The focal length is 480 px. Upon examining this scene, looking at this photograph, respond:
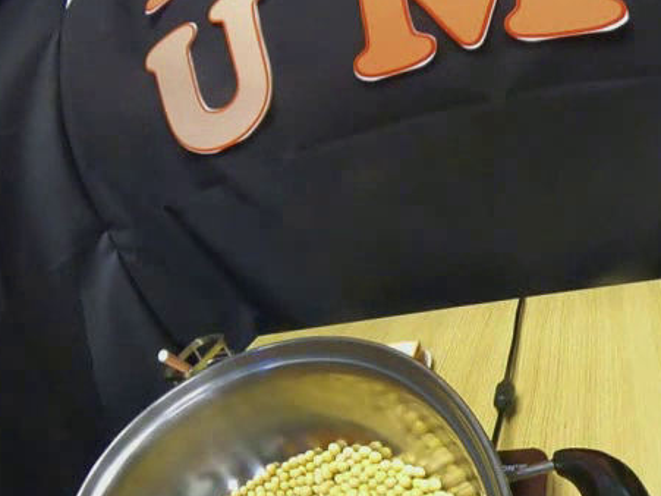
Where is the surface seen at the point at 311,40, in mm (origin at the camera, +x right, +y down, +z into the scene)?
(-68, -344, 649)

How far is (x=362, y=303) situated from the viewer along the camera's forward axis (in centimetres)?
80.4

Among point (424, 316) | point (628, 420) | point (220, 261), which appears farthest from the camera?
point (220, 261)

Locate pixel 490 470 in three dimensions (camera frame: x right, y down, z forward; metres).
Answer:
(0.040, 0.071, 0.112)

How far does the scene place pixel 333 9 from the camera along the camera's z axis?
0.616 m

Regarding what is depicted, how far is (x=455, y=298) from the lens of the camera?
71.3 cm

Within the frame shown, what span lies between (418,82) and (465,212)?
22.1 cm

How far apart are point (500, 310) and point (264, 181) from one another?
0.457 m

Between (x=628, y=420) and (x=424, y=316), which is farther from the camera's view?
(x=424, y=316)

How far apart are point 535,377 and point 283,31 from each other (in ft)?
2.153

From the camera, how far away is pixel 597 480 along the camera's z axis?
0.099 metres

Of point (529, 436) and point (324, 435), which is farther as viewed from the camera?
point (529, 436)

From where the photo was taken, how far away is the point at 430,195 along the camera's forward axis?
2.169 ft

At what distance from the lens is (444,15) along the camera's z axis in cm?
54.6

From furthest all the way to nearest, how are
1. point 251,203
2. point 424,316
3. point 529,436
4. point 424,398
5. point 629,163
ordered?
point 251,203
point 424,316
point 629,163
point 529,436
point 424,398

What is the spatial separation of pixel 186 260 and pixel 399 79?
594 millimetres

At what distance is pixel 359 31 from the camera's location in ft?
1.998

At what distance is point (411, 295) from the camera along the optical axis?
2.453ft

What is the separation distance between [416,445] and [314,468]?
6.6 centimetres

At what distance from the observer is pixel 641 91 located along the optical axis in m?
0.474

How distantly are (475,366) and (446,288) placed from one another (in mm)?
252

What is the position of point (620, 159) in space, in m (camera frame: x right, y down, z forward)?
(0.360, -0.146, 0.518)

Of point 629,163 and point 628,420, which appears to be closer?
point 628,420
